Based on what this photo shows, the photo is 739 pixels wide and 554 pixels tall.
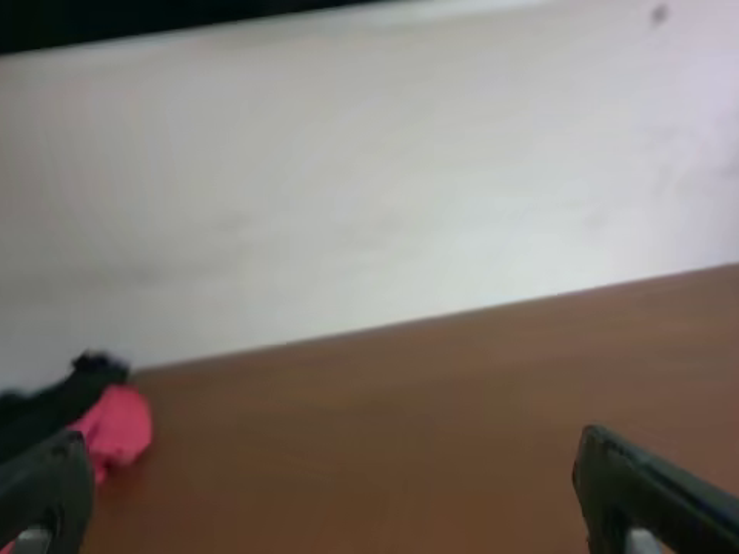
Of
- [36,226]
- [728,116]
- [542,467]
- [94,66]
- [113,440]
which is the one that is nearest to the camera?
[542,467]

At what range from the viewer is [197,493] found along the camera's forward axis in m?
0.400

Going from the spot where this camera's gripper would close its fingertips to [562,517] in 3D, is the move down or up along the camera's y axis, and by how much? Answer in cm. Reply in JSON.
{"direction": "down", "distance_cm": 13.0}

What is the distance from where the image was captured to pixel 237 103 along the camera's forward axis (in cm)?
54.8

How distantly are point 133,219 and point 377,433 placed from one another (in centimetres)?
37.1

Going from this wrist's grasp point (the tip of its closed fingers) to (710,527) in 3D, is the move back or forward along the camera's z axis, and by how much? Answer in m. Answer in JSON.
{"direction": "back", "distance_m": 0.030}

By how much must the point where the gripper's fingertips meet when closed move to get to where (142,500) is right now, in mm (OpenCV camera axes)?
(-180, 151, 303)

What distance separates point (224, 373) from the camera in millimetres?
587

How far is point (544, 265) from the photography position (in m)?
0.676

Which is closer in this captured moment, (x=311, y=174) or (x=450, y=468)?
(x=450, y=468)

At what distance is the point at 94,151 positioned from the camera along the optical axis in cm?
53.7

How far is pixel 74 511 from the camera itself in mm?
86

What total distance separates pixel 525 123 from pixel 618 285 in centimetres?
26.2

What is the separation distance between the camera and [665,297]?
25.50 inches

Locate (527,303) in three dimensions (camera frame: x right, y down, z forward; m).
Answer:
(0.208, 0.036, 0.677)

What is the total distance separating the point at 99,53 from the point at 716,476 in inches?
26.37

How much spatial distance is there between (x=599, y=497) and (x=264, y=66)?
54.8cm

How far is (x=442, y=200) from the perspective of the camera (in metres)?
0.623

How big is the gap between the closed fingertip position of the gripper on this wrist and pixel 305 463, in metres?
0.354

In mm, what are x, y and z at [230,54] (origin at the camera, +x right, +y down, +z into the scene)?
(-152, -242, 532)

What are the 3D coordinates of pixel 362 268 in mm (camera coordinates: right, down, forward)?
(-10, -11, 634)

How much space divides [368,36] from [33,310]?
0.511 metres

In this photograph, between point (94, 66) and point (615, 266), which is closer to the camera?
point (94, 66)

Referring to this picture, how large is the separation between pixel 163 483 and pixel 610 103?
0.638 m

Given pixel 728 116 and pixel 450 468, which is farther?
pixel 728 116

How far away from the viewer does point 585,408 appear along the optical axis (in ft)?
1.496

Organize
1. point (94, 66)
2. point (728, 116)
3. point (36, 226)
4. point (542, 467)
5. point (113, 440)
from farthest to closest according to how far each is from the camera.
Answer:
point (728, 116)
point (36, 226)
point (94, 66)
point (113, 440)
point (542, 467)
